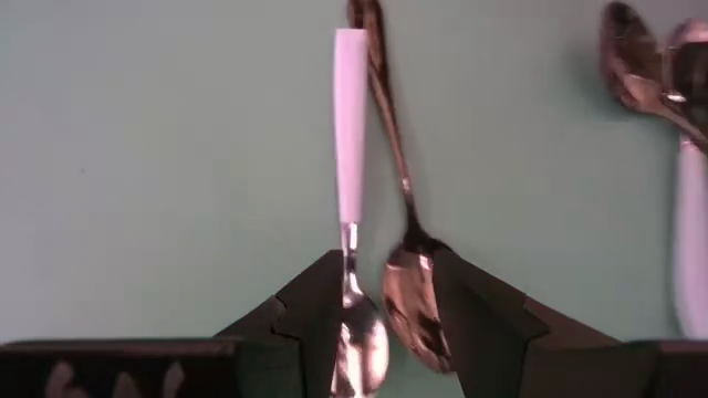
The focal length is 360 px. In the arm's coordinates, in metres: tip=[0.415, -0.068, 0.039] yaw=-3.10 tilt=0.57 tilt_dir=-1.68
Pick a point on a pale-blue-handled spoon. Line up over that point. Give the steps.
Pale-blue-handled spoon: pixel (351, 123)
Going straight down, the gripper lands at: (372, 269)
Offset right in the picture ≈ -0.009 m
Offset up in the picture ≈ 0.060 m
Picture right, in the arm's axes = (cos(yaw), sin(yaw)) = (cos(-3.10), sin(-3.10)) = (-0.999, -0.042)
Picture up, in the arm's axes = (-sin(yaw), cos(yaw)) = (0.042, -0.999)
Move = offset right · picture right + offset up · picture up = -0.009 · (-0.999, -0.042) + 0.060 · (0.042, -0.999) = (0.012, -0.060) m
Goal = tip + move = (0.415, -0.068) + (0.012, -0.060) = (0.427, -0.128) m
Length of the move = √(0.012² + (-0.060)²) = 0.061 m
Lined up before moving (within 0.02 m)? 0.061 ≥ 0.02, so no
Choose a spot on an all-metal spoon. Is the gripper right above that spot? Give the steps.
All-metal spoon: pixel (389, 133)
Going straight down, the gripper lands at: (372, 269)
Offset right in the picture ≈ 0.008 m
Offset up in the picture ≈ 0.060 m
Picture right, in the arm's axes = (cos(yaw), sin(yaw)) = (cos(-3.10), sin(-3.10)) = (-0.999, -0.042)
Picture up, in the arm's axes = (-sin(yaw), cos(yaw)) = (0.042, -0.999)
Move = offset right · picture right + offset up · picture up = 0.008 · (-0.999, -0.042) + 0.060 · (0.042, -0.999) = (-0.005, -0.060) m
Goal = tip + move = (0.415, -0.068) + (-0.005, -0.060) = (0.410, -0.128) m
Length of the move = √((-0.005)² + (-0.060)²) = 0.060 m
Lined up (within 0.02 m)? 0.060 ≥ 0.02, so no
